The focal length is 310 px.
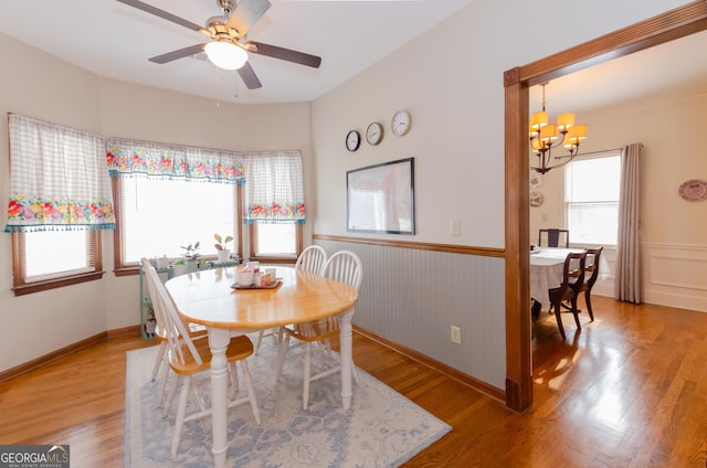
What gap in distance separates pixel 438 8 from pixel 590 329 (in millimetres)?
3356

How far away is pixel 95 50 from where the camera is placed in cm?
258

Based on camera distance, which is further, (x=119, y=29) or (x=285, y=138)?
(x=285, y=138)

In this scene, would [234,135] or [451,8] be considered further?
[234,135]

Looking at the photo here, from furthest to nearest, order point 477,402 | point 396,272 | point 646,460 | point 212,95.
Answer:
1. point 212,95
2. point 396,272
3. point 477,402
4. point 646,460

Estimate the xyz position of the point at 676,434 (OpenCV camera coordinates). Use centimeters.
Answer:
(176, 109, 167)

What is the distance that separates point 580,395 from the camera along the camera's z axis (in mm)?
2037

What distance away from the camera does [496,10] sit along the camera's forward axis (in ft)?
6.40

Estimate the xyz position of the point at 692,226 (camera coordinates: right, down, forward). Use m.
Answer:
(4.11, -0.09, 3.73)

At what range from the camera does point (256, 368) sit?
96.4 inches

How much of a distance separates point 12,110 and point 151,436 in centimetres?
273

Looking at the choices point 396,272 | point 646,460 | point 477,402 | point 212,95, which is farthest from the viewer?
point 212,95

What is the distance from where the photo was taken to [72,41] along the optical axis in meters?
2.45

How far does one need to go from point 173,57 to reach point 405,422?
8.80ft

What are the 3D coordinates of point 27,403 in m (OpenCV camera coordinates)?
(-2.16, 1.12, 2.04)

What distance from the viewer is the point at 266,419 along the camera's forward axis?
1.81 metres

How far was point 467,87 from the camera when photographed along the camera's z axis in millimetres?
2135

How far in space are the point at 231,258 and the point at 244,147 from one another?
1407 millimetres

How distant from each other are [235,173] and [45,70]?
1.78m

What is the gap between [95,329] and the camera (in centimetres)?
304

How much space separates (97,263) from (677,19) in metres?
4.48

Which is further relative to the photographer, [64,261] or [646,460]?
[64,261]

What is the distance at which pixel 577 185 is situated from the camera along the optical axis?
4781 mm
